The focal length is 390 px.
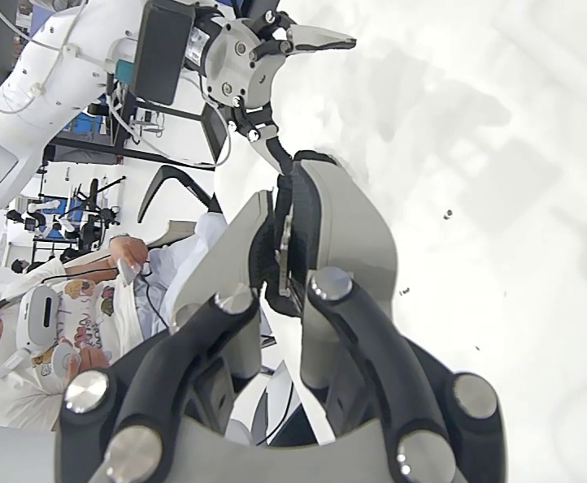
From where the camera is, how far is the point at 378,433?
0.219ft

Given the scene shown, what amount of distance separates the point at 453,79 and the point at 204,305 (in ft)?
1.058

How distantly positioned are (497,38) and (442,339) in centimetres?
25.0

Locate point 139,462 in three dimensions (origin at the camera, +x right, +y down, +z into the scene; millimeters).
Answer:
(-23, 32, 60)

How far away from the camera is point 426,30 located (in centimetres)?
34.7

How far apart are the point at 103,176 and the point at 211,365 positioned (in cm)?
485.8

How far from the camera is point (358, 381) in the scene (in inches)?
3.20

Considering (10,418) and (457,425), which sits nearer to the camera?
(457,425)

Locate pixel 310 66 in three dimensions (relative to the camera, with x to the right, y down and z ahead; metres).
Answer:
(0.020, -0.234, 0.500)

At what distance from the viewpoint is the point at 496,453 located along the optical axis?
66 millimetres

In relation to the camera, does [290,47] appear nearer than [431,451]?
No

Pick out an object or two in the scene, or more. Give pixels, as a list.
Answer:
- key [283,240]

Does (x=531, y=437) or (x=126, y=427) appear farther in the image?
(x=531, y=437)

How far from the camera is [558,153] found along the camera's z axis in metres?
0.253

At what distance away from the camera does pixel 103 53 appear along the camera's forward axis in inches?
13.06

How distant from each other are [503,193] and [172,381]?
0.285 meters

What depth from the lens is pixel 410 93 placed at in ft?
1.191

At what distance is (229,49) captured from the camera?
0.322m
